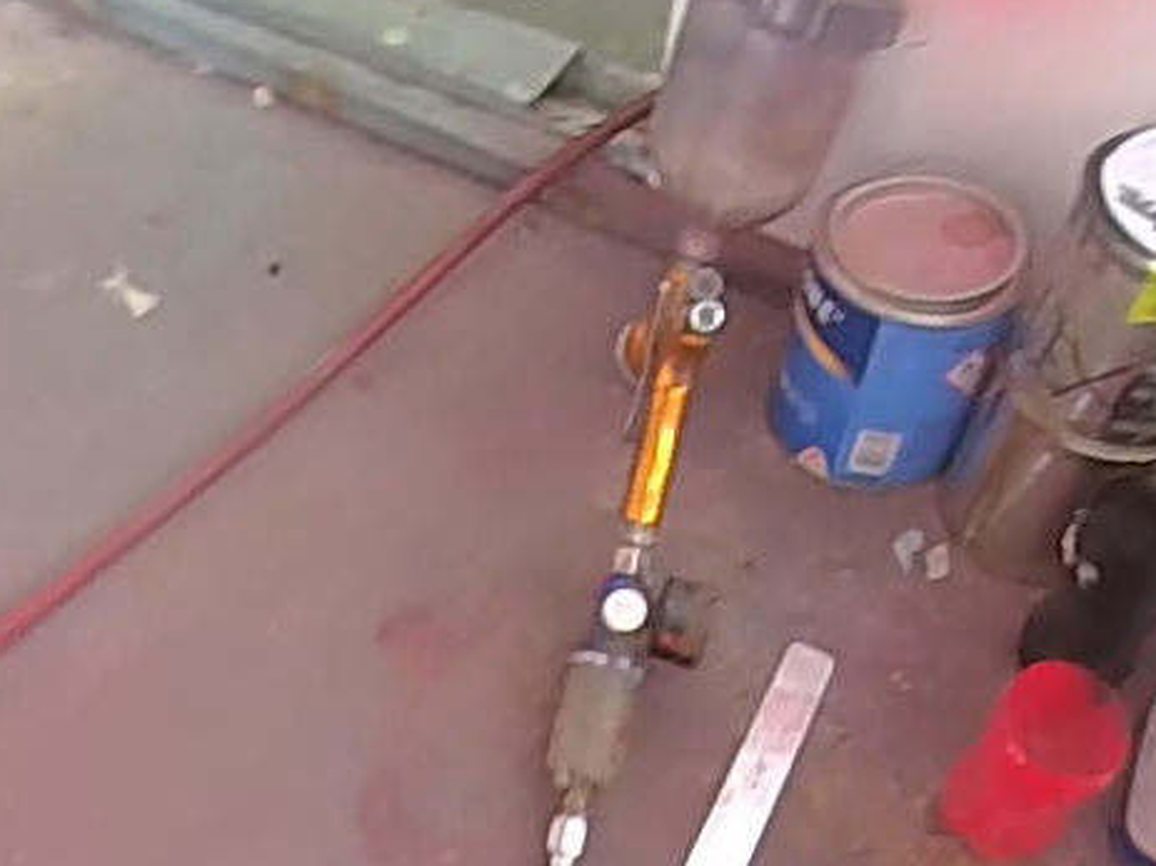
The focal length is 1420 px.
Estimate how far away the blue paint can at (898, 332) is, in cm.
76.0
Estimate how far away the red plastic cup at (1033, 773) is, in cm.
64.0
